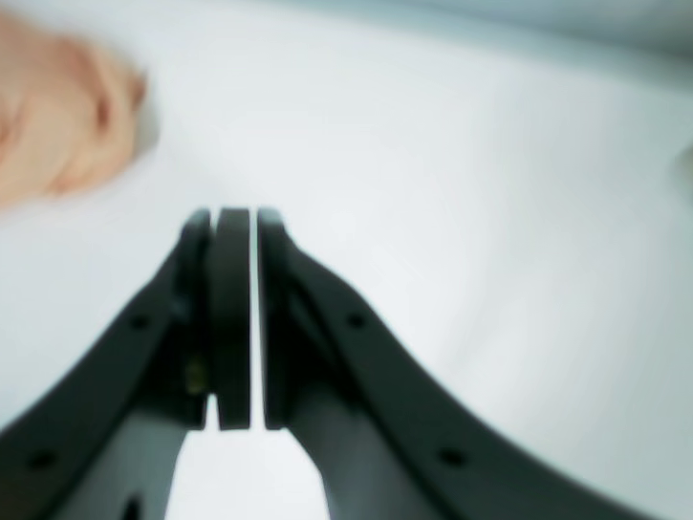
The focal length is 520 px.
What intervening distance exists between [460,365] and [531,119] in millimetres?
200

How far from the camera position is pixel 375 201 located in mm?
404

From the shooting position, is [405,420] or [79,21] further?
[79,21]

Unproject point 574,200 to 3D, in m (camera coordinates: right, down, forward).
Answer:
(0.155, -0.041, 0.402)

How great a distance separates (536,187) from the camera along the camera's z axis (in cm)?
40.7

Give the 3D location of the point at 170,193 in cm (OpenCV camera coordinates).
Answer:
(-14.2, -5.4, 40.7)

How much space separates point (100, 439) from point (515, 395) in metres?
0.327

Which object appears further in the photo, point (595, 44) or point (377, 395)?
point (595, 44)

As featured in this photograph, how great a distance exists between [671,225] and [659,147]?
61mm

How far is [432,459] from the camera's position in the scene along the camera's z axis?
0.198 feet

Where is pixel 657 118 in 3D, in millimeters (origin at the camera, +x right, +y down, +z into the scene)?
(218, -102, 426)

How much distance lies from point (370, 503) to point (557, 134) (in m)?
0.404

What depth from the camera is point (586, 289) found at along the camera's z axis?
376 mm

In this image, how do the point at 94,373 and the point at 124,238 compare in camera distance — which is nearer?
the point at 94,373

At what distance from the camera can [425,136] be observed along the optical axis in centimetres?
42.6

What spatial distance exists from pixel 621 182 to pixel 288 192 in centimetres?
23.3

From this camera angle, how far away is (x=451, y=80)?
446mm

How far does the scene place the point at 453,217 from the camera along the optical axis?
39.8cm

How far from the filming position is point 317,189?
1.337 feet

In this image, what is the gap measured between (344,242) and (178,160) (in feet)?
0.511

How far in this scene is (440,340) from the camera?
0.364 m
